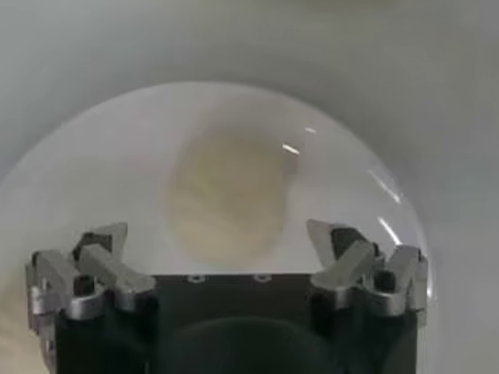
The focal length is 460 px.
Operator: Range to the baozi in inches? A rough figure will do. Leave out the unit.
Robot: 12
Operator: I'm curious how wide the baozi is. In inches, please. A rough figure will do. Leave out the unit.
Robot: 3
